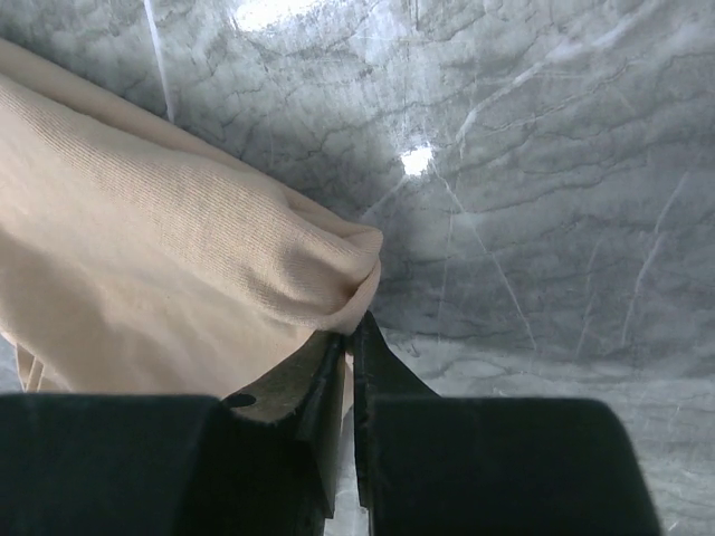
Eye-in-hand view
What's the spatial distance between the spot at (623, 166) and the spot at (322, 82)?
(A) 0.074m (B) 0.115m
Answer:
(A) 0.074m
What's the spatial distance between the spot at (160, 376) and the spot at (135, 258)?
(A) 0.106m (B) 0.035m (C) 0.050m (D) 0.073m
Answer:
(D) 0.073m
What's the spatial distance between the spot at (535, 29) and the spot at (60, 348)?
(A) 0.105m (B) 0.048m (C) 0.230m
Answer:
(C) 0.230m
